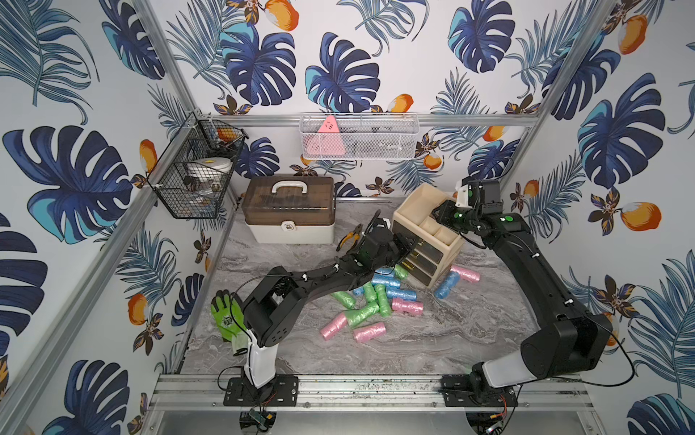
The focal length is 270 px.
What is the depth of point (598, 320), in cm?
42.4
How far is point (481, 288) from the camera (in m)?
0.967
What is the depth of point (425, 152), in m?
1.101
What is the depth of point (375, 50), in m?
0.800
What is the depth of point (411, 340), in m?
0.857
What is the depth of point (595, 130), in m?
0.744
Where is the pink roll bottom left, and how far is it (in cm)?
(341, 319), 87.4 cm
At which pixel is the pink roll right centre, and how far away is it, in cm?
(413, 308), 88.7 cm
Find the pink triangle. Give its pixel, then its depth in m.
(328, 143), 0.910 m
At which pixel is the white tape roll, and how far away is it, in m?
(211, 166), 0.820 m
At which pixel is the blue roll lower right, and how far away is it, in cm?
(391, 293), 91.8 cm
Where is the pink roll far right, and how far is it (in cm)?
(468, 275), 96.7 cm
